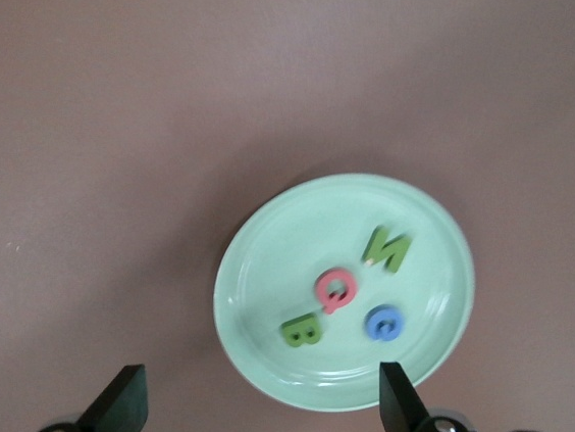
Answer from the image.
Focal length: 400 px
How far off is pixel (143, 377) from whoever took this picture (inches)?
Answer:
Close to 6 in.
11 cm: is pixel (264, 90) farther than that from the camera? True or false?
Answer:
True
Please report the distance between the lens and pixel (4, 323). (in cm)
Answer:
It's 31 cm away.
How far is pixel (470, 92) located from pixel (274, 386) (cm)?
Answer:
They're about 27 cm apart.
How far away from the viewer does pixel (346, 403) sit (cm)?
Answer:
33 cm or so.
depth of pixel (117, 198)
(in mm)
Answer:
Roughly 293 mm.
